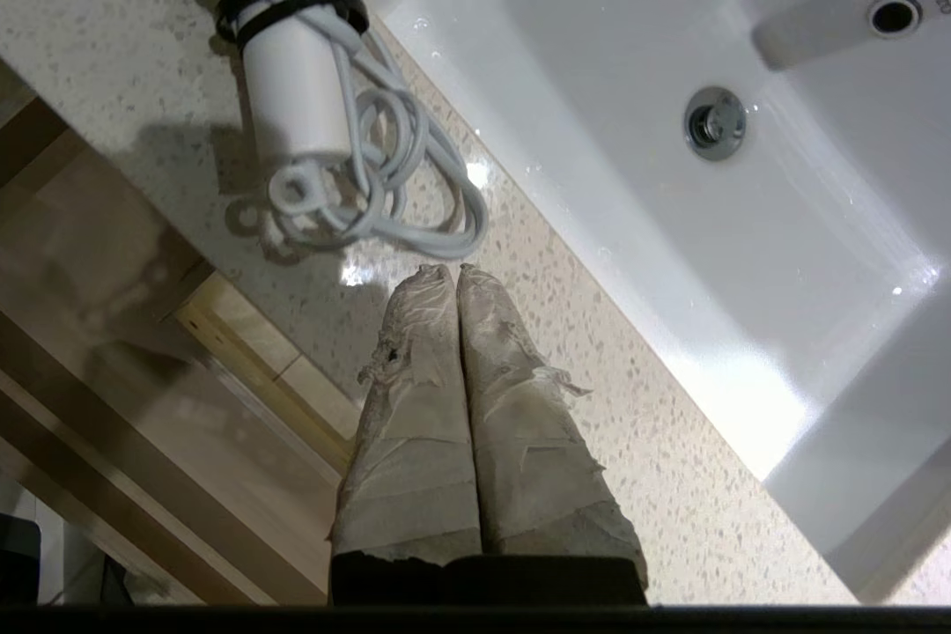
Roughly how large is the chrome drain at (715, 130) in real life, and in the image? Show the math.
Real size ≈ 6.2 cm
Edge pixels: (715, 86), (715, 161)
Size in pixels = 161 - 86 = 75 px
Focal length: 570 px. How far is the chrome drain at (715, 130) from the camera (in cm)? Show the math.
Distance = focal length × real size / size in pixels = 570 × 6.2 / 75 = 47.1 cm
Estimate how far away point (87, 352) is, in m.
0.757
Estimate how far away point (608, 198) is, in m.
0.468
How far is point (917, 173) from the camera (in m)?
0.475
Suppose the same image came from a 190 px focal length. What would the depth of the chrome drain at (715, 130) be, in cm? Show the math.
Distance = focal length × real size / size in pixels = 190 × 6.2 / 75 = 15.7 cm
